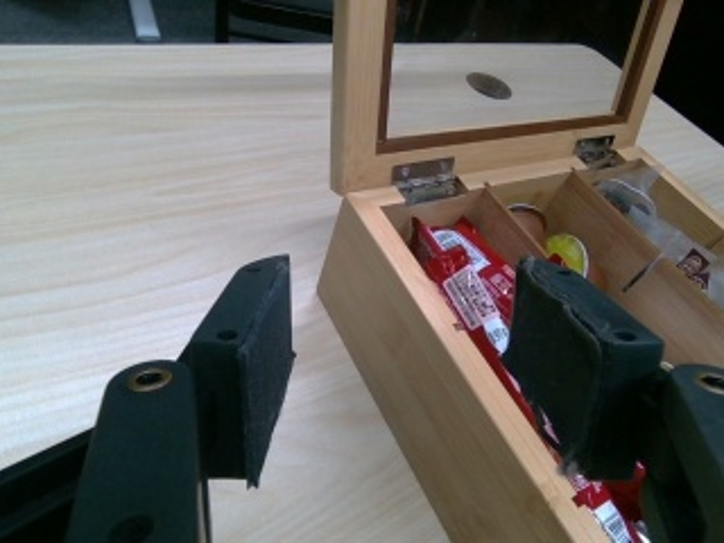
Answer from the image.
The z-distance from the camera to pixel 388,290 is 8.3 inches.
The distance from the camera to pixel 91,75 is 13.9 inches.
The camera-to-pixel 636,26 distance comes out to 11.5 inches.
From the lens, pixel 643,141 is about 20.0 inches away.
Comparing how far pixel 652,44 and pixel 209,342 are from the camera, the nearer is pixel 209,342.
